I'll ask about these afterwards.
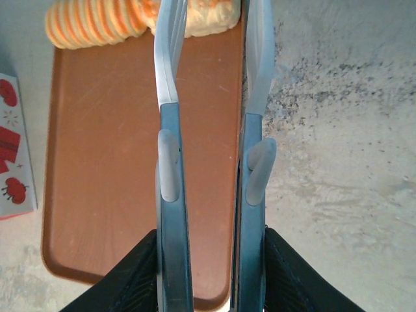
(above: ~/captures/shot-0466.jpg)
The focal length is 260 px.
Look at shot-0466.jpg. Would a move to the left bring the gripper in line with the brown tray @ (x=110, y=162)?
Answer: Yes
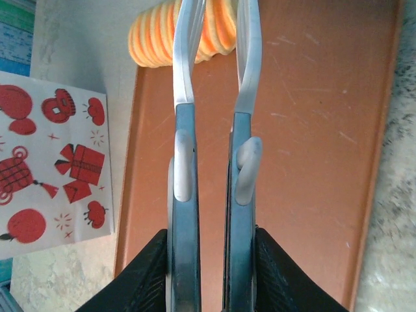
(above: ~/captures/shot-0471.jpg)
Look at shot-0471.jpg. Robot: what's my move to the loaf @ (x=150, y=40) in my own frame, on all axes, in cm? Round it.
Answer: 6 centimeters to the left, 6 centimeters up and 22 centimeters forward to reach the loaf @ (x=150, y=40).
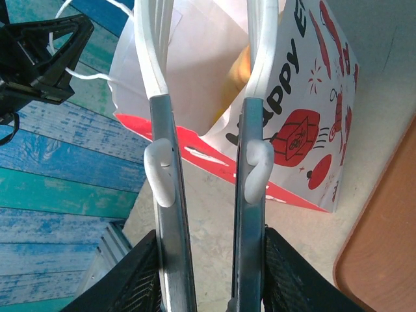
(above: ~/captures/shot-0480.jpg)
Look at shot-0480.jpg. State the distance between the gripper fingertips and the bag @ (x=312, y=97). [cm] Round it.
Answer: I'd put it at 18 centimeters.
